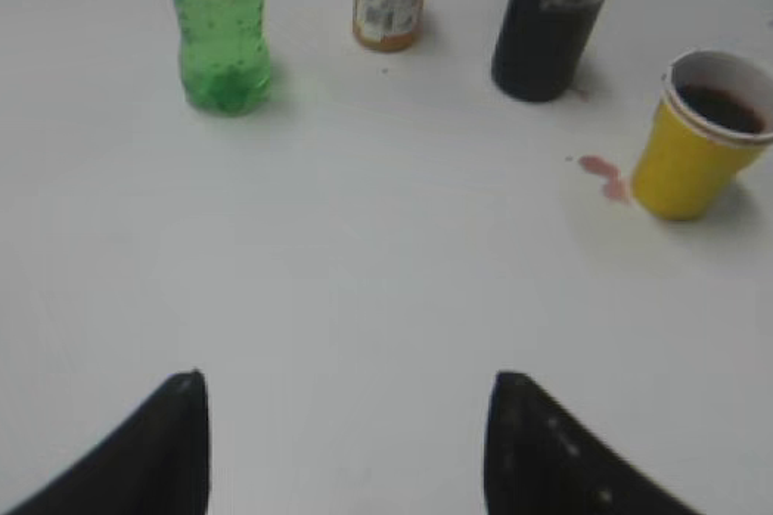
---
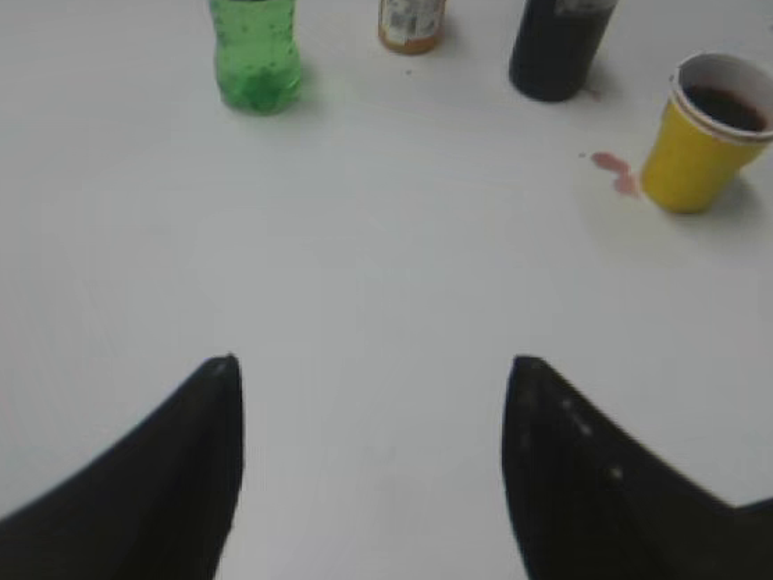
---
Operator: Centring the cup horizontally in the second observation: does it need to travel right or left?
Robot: left
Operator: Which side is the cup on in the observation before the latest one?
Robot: right
